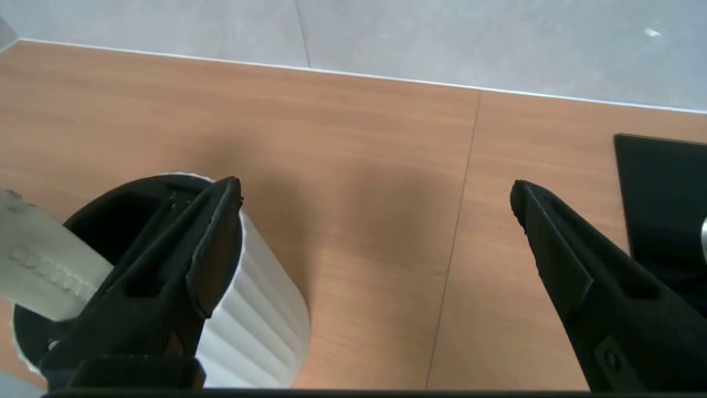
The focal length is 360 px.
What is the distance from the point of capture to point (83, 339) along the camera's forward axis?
0.063 meters

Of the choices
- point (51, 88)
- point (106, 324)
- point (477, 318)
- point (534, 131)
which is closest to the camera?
point (106, 324)

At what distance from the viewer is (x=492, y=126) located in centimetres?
55.6

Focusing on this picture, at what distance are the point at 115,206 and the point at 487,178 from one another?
0.447 m

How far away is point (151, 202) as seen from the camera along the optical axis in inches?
10.82

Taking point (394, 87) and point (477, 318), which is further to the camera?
point (394, 87)

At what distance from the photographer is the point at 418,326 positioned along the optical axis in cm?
40.3

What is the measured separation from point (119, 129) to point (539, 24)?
2.433 ft

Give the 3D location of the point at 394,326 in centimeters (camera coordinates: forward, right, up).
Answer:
(40.6, 5.0, -14.6)

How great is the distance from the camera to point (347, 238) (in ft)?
1.584

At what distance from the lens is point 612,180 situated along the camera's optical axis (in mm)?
491

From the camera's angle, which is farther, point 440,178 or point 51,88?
point 51,88

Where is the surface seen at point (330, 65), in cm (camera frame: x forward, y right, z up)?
(67.7, -3.7, 24.8)

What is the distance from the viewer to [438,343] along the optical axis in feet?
1.289

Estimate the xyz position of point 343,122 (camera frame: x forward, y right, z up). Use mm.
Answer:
(614, -13, 129)

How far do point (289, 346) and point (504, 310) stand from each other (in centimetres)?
24.0

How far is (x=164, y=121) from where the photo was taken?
0.686 metres

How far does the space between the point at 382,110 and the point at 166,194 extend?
0.416 m

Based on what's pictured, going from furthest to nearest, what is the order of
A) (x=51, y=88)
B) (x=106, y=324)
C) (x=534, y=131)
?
1. (x=51, y=88)
2. (x=534, y=131)
3. (x=106, y=324)

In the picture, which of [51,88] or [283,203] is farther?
[51,88]

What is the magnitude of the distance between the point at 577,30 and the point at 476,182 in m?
0.252

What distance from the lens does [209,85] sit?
0.727 m

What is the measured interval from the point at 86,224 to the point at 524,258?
1.467 ft
